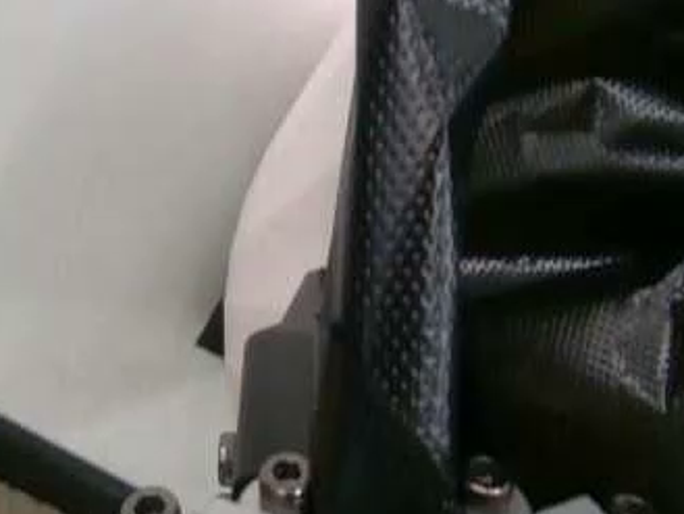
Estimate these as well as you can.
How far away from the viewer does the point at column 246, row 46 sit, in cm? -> 34.6 cm
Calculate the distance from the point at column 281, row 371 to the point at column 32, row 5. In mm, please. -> 265 mm
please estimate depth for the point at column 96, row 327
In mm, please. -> 436 mm
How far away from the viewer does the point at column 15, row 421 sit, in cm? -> 47.8 cm
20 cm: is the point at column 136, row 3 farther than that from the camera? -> Yes
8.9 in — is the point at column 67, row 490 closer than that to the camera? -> No
